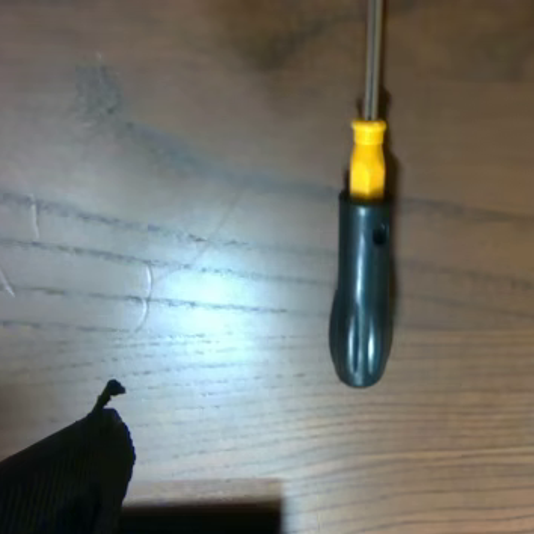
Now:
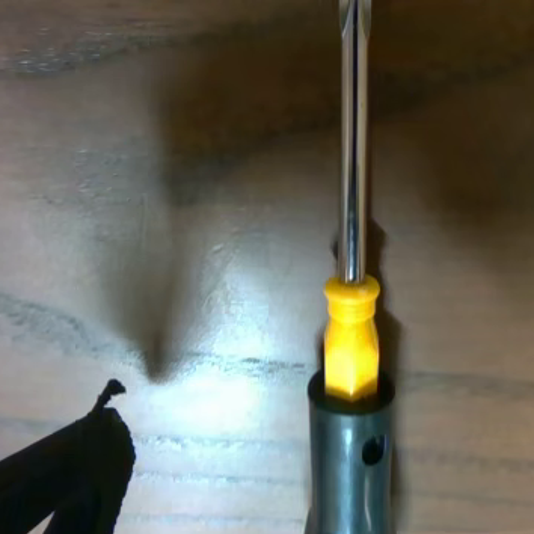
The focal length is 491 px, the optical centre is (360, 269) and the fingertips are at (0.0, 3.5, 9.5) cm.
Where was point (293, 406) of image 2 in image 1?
[325, 220]
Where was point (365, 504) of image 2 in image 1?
[374, 274]
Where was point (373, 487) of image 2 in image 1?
[378, 263]
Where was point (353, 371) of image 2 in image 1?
[369, 177]
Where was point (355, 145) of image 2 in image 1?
[374, 15]
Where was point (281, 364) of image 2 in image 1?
[319, 187]
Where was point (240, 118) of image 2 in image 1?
[303, 12]
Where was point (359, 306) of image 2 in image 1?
[374, 134]
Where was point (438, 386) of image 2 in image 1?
[423, 210]
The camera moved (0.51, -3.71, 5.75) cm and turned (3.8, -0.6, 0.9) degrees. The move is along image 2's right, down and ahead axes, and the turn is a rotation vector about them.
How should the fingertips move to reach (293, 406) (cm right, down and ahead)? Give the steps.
In image 1: (325, 220)
Lens distortion: small
Without the rotation = (325, 220) rotated by (-3.8, 0.6, -0.9) degrees = (330, 253)
Parallax in y = 253 − 406 = -153 px
Pixels from centre = 253 − 269 = -16 px
Depth = (focal length × move down − pixels from centre × move ahead) / parallax = (491 × (-3.71) − (-16) × 5.75) / (-153) = (-1821.61 − (-92)) / (-153) = -1729.61 / (-153) = 11.3 cm
Right of the camera = (x − centre x) × depth / focal length = (293 − 360) × 11.3 / 491 = -1.5 cm
Down from the camera = (y − centre y) × depth / focal length = (406 − 269) × 11.3 / 491 = 3.2 cm
From the fingertips = (right, down, depth) − fingertips = (-1.5, 3.2, 11.3) − (0.0, 3.5, 9.5) = (-1.5, -0.3, 1.8) cm
If I closed now, would that point be between the fingertips? no
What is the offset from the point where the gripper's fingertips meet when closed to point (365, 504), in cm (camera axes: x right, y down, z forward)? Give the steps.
In image 1: (374, 274)
Lens distortion: small
Without the rotation = (374, 274) rotated by (-3.8, 0.6, -0.9) degrees = (380, 306)
Parallax in y = 306 − 504 = -198 px
Pixels from centre = 306 − 269 = 37 px
Depth = (focal length × move down − pixels from centre × move ahead) / parallax = (491 × (-3.71) − 37 × 5.75) / (-198) = (-1821.61 − 212.75) / (-198) = -2034.36 / (-198) = 10.3 cm
Right of the camera = (x − centre x) × depth / focal length = (365 − 360) × 10.3 / 491 = 0.1 cm
Down from the camera = (y − centre y) × depth / focal length = (504 − 269) × 10.3 / 491 = 4.9 cm
From the fingertips = (right, down, depth) − fingertips = (0.1, 4.9, 10.3) − (0.0, 3.5, 9.5) = (0.1, 1.4, 0.8) cm
If I closed now, would that point be between the fingertips? maybe
